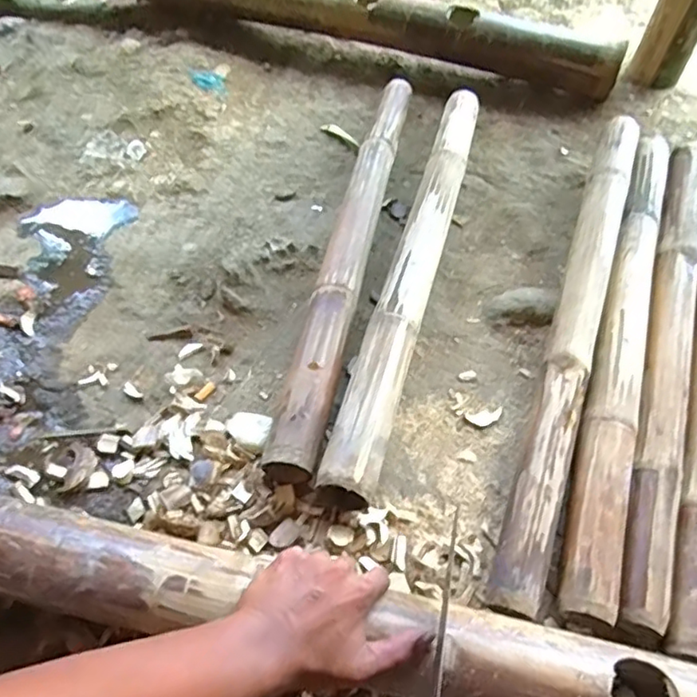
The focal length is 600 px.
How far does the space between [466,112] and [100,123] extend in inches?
21.68

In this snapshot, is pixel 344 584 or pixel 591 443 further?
pixel 591 443

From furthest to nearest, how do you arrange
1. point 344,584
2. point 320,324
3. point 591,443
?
point 320,324
point 591,443
point 344,584

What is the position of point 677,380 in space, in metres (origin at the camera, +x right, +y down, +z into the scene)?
(0.345, 0.033, 0.628)

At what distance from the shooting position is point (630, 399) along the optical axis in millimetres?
601

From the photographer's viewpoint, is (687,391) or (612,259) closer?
(687,391)

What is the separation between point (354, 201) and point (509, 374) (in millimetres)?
289

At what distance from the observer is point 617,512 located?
21.26 inches

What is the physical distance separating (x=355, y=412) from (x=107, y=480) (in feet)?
0.849

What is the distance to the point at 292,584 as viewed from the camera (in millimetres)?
444

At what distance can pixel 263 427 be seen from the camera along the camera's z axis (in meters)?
0.615

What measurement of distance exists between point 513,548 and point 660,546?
13.6 centimetres

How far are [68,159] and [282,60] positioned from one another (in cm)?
39.8

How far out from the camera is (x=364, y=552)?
1.807 feet

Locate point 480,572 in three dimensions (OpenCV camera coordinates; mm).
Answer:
(121, 205, 550)

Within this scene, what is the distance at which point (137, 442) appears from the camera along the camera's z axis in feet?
2.015

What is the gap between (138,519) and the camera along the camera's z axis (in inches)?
22.50

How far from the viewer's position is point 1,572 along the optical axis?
47.8cm

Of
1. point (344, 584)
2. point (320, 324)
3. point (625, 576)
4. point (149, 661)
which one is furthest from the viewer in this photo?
point (320, 324)

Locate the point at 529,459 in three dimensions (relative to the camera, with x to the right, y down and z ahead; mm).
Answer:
(170, 105, 565)

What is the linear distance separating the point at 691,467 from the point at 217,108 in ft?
2.672

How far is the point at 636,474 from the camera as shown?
22.67 inches

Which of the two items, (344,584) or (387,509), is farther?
(387,509)
